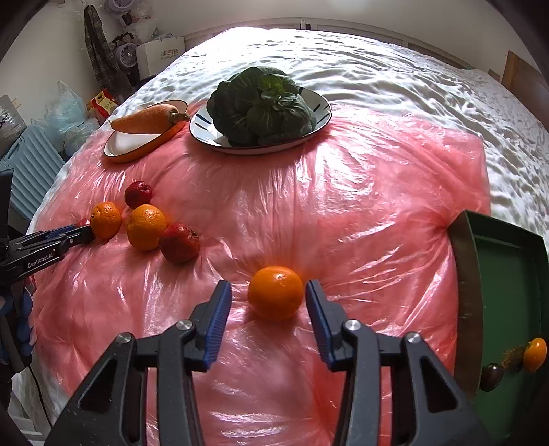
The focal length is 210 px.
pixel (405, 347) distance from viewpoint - 59 millimeters
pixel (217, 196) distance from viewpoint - 192 millimeters
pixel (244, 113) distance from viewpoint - 205 millimeters
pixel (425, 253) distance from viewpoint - 135 millimeters
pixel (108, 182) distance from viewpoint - 238 millimeters
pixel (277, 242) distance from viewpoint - 162 millimeters
